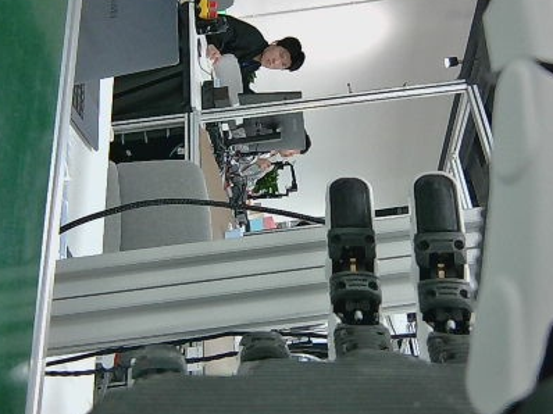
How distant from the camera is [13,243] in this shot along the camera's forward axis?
271 millimetres

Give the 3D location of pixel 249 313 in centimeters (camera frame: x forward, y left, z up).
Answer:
(43.1, 1.8, -7.0)

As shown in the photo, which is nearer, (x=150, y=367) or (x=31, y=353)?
(x=150, y=367)

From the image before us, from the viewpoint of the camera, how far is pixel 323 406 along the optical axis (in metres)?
0.089

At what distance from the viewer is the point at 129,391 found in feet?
0.315

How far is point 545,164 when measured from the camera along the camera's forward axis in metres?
0.073

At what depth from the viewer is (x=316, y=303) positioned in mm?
431

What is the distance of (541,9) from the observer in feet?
0.254

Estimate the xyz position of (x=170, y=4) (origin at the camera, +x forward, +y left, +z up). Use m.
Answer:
(1.090, 0.181, 0.344)

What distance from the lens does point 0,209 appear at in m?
0.262

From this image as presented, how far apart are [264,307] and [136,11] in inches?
31.89

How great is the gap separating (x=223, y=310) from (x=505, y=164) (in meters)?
0.369

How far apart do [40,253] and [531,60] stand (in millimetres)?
268

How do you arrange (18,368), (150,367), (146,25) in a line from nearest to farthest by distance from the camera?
(150,367), (18,368), (146,25)

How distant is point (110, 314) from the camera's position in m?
0.439

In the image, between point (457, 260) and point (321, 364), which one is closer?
point (321, 364)

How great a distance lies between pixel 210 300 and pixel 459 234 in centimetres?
24.8

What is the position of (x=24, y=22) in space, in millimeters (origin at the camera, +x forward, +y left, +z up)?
(308, 120, 88)

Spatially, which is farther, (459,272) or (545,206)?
(459,272)

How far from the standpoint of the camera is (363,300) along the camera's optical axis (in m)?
0.207

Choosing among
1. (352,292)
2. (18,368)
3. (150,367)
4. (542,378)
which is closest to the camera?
(542,378)

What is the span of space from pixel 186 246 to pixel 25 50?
18.6cm
